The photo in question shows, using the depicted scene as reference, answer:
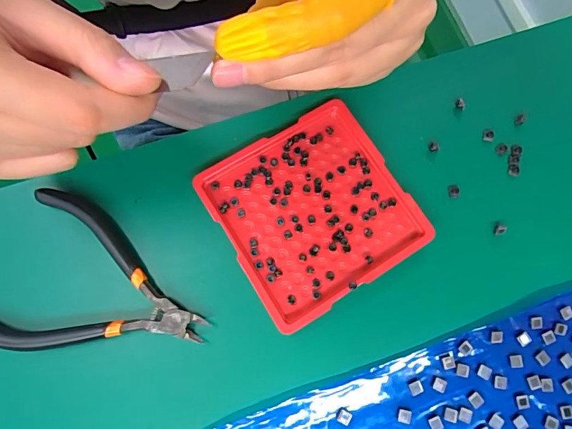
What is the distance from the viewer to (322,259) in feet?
0.707

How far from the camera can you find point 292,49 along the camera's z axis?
143mm

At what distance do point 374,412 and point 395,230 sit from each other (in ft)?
0.316

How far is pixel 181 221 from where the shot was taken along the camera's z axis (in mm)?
231

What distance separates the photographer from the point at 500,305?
0.685ft

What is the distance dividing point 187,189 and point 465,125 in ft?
0.577

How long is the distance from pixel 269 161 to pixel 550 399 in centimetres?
19.9

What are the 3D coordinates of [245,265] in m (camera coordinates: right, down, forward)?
(-0.021, 0.027, 0.210)

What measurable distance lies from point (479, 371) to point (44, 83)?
0.232 m

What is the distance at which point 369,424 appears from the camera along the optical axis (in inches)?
7.74

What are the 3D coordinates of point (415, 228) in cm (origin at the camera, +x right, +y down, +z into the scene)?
(7.4, 0.8, 22.0)

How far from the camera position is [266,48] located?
0.142m

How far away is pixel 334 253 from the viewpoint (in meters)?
0.216

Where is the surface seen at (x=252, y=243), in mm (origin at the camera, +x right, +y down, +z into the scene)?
(-19, 16, 219)

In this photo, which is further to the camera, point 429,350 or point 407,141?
point 407,141

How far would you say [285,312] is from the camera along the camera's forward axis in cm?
20.9

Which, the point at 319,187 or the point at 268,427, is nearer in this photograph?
the point at 268,427

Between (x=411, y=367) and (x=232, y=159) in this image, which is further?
(x=232, y=159)

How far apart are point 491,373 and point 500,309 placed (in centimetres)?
3.4

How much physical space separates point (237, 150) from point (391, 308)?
0.413 feet

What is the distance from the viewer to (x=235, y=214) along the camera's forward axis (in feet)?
0.730
